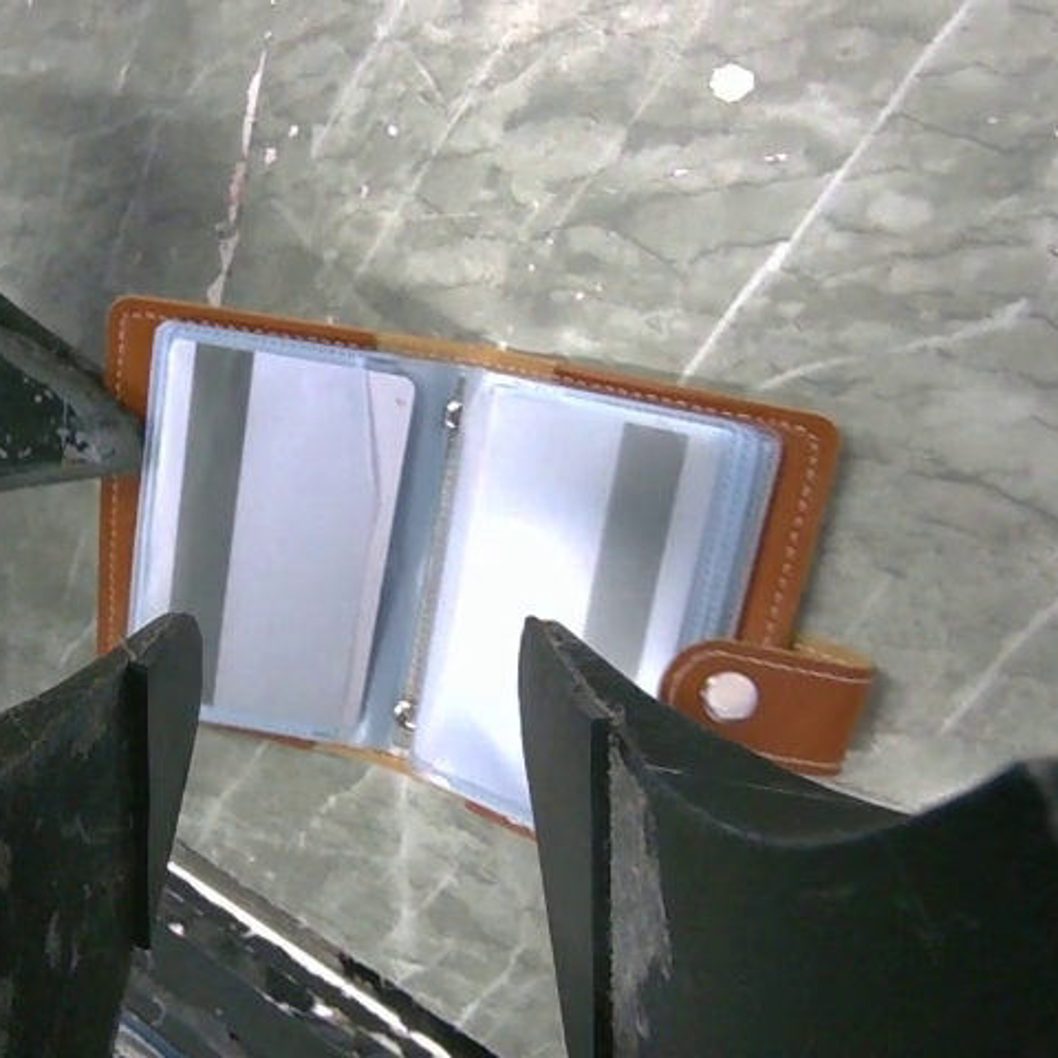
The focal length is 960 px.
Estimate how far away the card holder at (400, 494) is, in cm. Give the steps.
Physical size ≈ 16.1 cm
Edge pixels: (105, 529), (795, 627)
Size in pixels = sqrt((795 - 105)^2 + (627 - 529)^2) = 697 px
Distance from the camera = focal length * physical size / size in pixels = 960 * 16.1 / 697 = 22.2 cm
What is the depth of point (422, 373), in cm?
21.2
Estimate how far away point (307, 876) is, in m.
0.260
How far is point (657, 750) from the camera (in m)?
0.090
